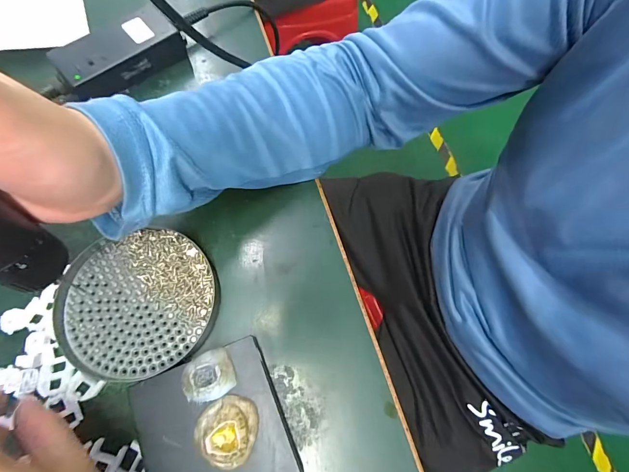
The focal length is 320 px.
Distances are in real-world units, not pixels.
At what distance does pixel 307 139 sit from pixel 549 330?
10.34 inches

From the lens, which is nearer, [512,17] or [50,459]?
[50,459]

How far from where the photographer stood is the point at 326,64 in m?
0.26

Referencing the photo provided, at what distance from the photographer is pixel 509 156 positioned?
0.31 metres

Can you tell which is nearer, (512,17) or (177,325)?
(512,17)

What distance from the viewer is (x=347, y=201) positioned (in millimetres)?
512

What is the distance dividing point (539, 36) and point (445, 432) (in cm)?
42.5

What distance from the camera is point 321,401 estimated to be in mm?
248

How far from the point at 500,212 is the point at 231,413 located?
31.0 cm

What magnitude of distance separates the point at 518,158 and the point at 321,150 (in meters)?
0.17

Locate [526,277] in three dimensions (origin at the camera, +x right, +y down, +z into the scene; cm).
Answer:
(19.8, 3.8, 29.9)

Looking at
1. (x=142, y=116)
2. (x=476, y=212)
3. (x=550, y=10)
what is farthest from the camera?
(x=476, y=212)

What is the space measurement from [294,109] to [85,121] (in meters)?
0.14

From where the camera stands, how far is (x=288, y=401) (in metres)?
0.24

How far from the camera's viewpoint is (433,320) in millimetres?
437

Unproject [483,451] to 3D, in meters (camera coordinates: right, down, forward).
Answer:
(0.209, 0.266, 0.396)

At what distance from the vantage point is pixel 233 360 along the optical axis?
0.761 feet

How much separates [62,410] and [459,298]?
1.265ft

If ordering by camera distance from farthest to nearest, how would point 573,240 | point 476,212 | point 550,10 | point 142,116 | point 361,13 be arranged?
point 361,13, point 476,212, point 573,240, point 550,10, point 142,116

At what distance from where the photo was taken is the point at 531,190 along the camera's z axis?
0.853ft

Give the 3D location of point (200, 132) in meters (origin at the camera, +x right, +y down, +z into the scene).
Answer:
(-0.069, -0.063, 0.194)

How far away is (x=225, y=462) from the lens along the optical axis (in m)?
0.20

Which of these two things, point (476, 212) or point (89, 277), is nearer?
point (89, 277)
